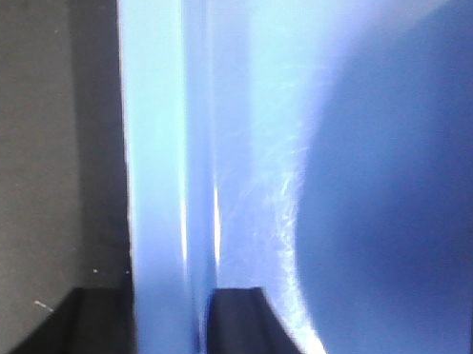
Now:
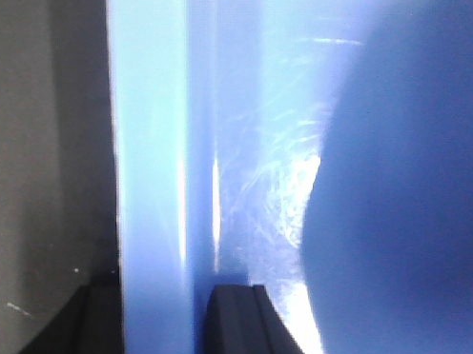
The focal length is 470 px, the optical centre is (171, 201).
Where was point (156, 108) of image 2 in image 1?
[161, 117]
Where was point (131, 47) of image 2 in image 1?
[140, 70]
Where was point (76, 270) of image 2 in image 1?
[95, 271]
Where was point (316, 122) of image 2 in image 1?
[303, 137]
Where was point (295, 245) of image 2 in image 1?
[289, 246]
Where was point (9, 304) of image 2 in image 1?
[36, 301]
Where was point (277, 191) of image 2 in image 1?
[271, 198]
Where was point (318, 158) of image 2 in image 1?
[306, 167]
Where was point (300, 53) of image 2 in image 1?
[284, 78]
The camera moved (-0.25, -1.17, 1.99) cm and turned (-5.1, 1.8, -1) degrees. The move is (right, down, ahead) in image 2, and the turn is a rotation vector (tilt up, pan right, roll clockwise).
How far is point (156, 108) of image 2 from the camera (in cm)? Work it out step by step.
Match in image 1: (161, 117)
Lens distortion: small
With the camera's turn undone = (161, 117) rotated by (5.1, -1.8, 1) degrees = (148, 73)
Disparity in y = 73 - 108 = -35 px
Pixels from centre = 73 - 201 = -128 px
Depth = (focal length * move down - pixels from centre * move ahead) / disparity = (470 * (-1.17) - (-128) * 1.99) / (-35) = (-549.9 - (-254.72)) / (-35) = -295.18 / (-35) = 8.4 cm
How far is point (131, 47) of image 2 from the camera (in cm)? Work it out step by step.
Match in image 1: (140, 70)
Lens distortion: small
With the camera's turn undone = (140, 70) rotated by (5.1, -1.8, 1) degrees = (127, 23)
Disparity in y = 23 - 47 = -24 px
Pixels from centre = 23 - 201 = -178 px
Depth = (focal length * move down - pixels from centre * move ahead) / disparity = (470 * (-1.17) - (-178) * 1.99) / (-24) = (-549.9 - (-354.22)) / (-24) = -195.68 / (-24) = 8.2 cm
